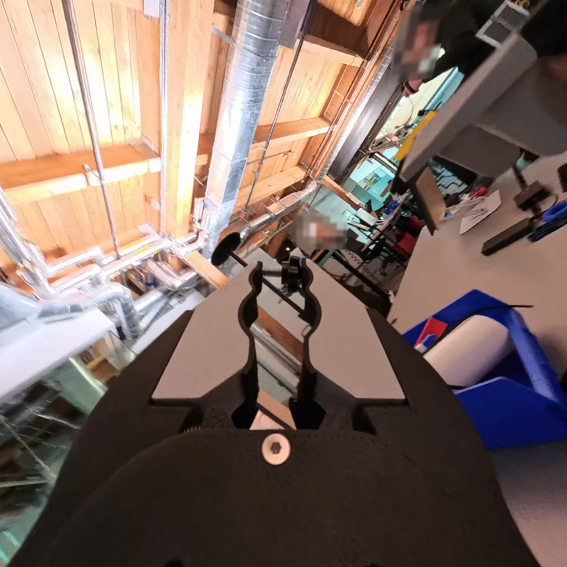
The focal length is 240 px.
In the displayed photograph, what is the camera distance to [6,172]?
1.812 metres

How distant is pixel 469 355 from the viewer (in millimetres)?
361

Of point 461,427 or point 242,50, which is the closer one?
point 461,427

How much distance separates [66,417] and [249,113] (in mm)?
5802

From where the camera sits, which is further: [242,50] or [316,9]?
[316,9]

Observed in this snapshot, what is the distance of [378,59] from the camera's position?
4.652 metres

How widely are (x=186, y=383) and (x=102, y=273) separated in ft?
10.401

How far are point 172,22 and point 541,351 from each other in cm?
273.4

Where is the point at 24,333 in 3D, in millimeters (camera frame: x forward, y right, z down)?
(2222, -2424, 465)

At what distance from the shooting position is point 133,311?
297.2 centimetres

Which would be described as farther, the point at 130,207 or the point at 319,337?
the point at 130,207

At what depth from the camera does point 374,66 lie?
4.718 m

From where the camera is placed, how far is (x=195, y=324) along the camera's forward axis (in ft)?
0.287

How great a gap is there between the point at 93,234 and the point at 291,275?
145.27 inches

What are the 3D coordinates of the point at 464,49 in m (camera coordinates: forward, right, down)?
(1.331, 1.012, -1.308)

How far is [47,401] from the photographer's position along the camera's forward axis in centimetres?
329.8

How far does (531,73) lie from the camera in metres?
0.109
